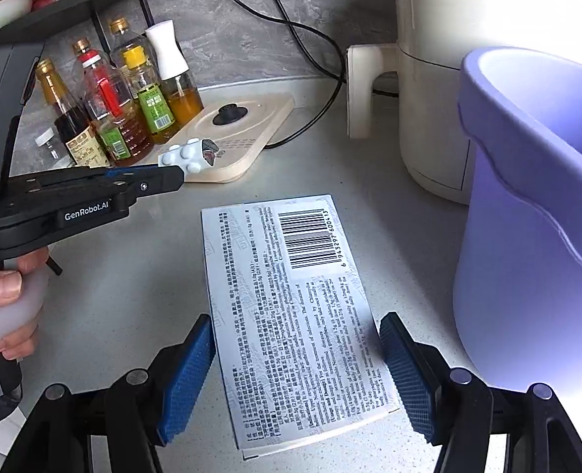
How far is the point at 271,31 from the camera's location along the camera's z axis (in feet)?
1.333

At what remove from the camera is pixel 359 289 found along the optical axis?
0.401ft

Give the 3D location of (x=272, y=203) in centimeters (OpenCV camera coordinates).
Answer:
(-0.9, -1.5, 14.0)

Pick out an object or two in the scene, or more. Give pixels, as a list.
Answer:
- purple bin [570,220]

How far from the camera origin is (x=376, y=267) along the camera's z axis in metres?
0.239

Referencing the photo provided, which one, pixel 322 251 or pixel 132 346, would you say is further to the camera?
pixel 132 346

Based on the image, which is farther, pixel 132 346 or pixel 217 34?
pixel 217 34

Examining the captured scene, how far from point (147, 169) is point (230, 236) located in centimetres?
9.8

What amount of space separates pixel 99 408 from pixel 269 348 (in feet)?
0.210

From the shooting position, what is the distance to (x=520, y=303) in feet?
0.330

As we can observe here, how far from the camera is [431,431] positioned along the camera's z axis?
62 millimetres

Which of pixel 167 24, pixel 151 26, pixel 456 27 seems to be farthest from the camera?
pixel 151 26

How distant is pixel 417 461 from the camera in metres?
0.133

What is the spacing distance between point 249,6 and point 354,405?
1.700ft

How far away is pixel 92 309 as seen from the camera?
267 millimetres

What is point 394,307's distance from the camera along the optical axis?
0.211 m

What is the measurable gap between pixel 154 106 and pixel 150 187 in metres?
0.359

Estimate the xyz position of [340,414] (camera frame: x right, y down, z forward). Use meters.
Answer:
(0.018, 0.064, 0.095)
